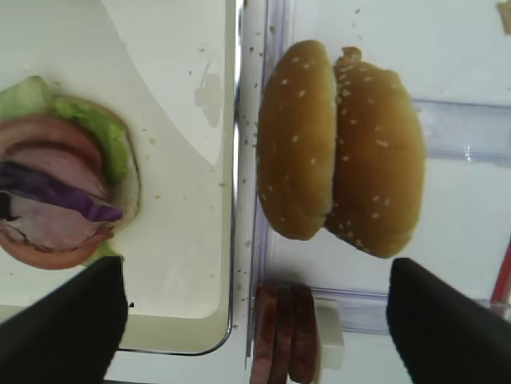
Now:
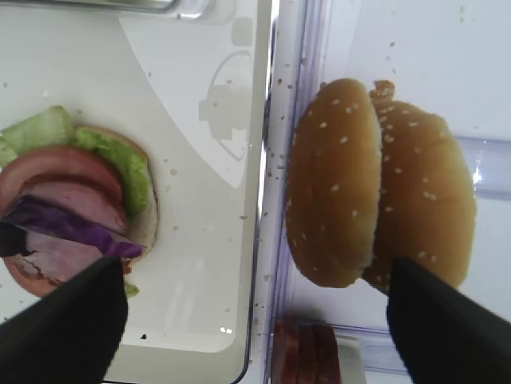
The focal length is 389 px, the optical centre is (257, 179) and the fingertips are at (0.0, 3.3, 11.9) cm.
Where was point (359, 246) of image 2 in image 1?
[318, 192]
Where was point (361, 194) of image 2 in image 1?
[318, 143]
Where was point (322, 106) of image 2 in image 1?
[284, 64]
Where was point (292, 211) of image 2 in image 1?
[260, 167]
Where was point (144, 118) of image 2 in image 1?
[122, 88]
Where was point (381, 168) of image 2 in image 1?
[336, 118]
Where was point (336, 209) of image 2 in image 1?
[297, 158]
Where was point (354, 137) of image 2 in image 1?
[311, 90]
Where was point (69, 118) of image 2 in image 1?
[47, 89]
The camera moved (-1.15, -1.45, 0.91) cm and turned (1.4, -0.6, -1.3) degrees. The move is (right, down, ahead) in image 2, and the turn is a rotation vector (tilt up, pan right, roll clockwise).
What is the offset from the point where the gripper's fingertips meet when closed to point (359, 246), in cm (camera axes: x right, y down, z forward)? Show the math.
In image 1: (318, 192)
Lens distortion: small
Corrected for the turn = (318, 192) rotated by (-1.4, 0.6, 1.3) degrees = (322, 203)
Disparity in y = 203 - 246 = -43 px
Pixels from centre = 203 - 179 = 24 px
Depth = (focal length * move down - pixels from centre * move ahead) / disparity = (389 * (-1.45) - 24 * 0.91) / (-43) = (-564.05 - 21.84) / (-43) = -585.89 / (-43) = 13.6 cm
Right of the camera = (x - centre x) * depth / focal length = (359 - 257) * 13.6 / 389 = 3.6 cm
Down from the camera = (y - centre y) * depth / focal length = (246 - 179) * 13.6 / 389 = 2.3 cm
From the fingertips = (right, down, depth) - fingertips = (3.6, 2.3, 13.6) - (0.0, 3.3, 11.9) = (3.6, -1.0, 1.7) cm
Between the fingers? no
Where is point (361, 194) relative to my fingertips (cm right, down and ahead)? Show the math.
In image 1: (318, 143)
Lens distortion: small
Corrected for the turn = (318, 143) rotated by (-1.4, 0.6, 1.3) degrees = (323, 154)
Disparity in y = 154 - 194 = -40 px
Pixels from centre = 154 - 179 = -25 px
Depth = (focal length * move down - pixels from centre * move ahead) / disparity = (389 * (-1.45) - (-25) * 0.91) / (-40) = (-564.05 - (-22.75)) / (-40) = -541.3 / (-40) = 13.5 cm
Right of the camera = (x - centre x) * depth / focal length = (361 - 257) * 13.5 / 389 = 3.6 cm
Down from the camera = (y - centre y) * depth / focal length = (194 - 179) * 13.5 / 389 = 0.5 cm
From the fingertips = (right, down, depth) - fingertips = (3.6, 0.5, 13.5) - (0.0, 3.3, 11.9) = (3.6, -2.8, 1.6) cm
Between the fingers? no
